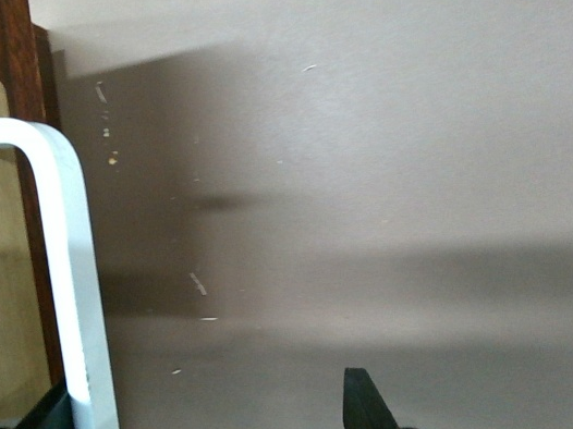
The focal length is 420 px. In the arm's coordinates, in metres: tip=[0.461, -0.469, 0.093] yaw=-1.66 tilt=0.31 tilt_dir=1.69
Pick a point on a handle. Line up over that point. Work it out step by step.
Handle: pixel (71, 280)
Going straight down, the gripper lands at: (279, 294)
Offset right in the image ≈ -0.028 m
Offset up in the image ≈ 0.051 m
Image right, in the arm's axes = (cos(yaw), sin(yaw)) = (cos(-1.66), sin(-1.66)) = (-0.089, -0.996)
Image up, in the arm's axes = (-sin(yaw), cos(yaw)) = (0.996, -0.089)
Move = offset right × image right + offset up × image up = -0.028 × (-0.089, -0.996) + 0.051 × (0.996, -0.089) = (0.053, 0.023) m
Target = tip + move = (0.461, -0.469) + (0.053, 0.023) = (0.514, -0.446) m
Distance to move = √(0.053² + 0.023²) = 0.058 m
Lined up already (within 0.02 m)? 0.058 ≥ 0.02, so no
